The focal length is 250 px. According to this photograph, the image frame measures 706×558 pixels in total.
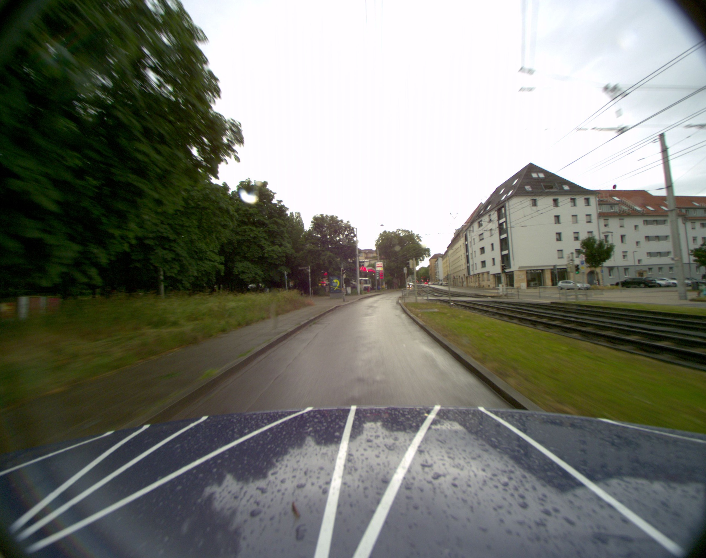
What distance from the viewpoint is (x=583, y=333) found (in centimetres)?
814

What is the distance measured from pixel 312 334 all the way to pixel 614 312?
14.0 metres

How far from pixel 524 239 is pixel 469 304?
1299 inches

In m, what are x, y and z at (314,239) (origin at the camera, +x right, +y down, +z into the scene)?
(-6.43, -6.81, 39.67)

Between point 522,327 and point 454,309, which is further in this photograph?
point 454,309

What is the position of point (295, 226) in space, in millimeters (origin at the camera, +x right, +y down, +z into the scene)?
(-11311, -10706, 47598)

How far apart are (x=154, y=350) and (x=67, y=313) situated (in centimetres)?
335

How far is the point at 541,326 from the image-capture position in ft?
32.2

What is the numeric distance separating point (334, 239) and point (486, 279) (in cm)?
3702

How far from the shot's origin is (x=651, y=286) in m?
36.3

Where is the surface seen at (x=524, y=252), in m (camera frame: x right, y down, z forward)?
(29.32, -5.07, 42.73)

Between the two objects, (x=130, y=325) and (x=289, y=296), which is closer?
(x=130, y=325)

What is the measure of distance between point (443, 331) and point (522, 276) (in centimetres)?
4424

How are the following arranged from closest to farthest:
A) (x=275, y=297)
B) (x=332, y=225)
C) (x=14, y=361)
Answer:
(x=14, y=361) < (x=275, y=297) < (x=332, y=225)

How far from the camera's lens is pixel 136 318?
6.78 m

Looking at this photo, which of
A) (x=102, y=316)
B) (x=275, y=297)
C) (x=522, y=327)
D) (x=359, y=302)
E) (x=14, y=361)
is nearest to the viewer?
(x=14, y=361)

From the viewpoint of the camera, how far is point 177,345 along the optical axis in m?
5.95

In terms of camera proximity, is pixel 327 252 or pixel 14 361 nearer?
pixel 14 361

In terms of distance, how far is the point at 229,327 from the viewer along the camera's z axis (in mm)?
8125

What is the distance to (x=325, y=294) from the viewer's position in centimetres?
3803

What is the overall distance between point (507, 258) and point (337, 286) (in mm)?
37145

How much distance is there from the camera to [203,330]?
280 inches

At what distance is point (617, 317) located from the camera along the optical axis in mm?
10991
